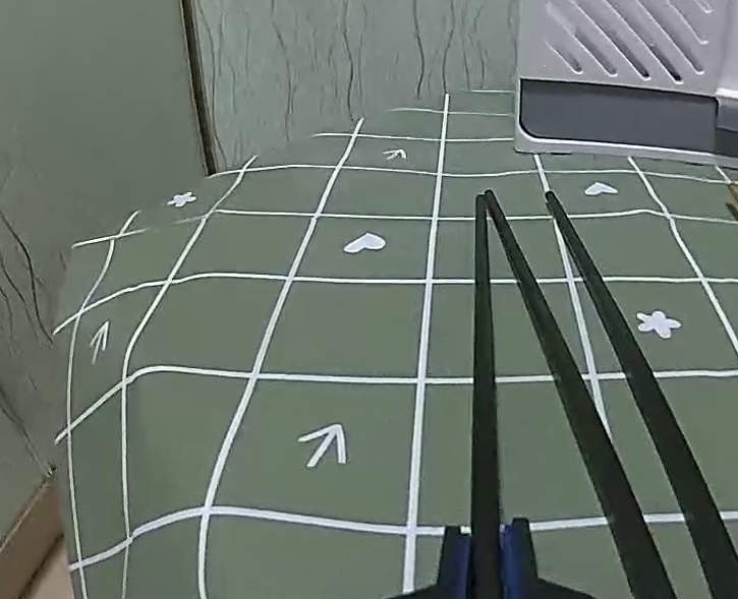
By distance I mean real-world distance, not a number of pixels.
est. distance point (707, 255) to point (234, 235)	187 millimeters
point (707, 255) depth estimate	215 millimeters
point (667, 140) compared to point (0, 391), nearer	point (667, 140)
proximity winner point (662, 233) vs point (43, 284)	point (662, 233)
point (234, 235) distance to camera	252 millimeters
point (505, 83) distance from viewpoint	680 millimeters
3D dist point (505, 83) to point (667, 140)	419 millimeters
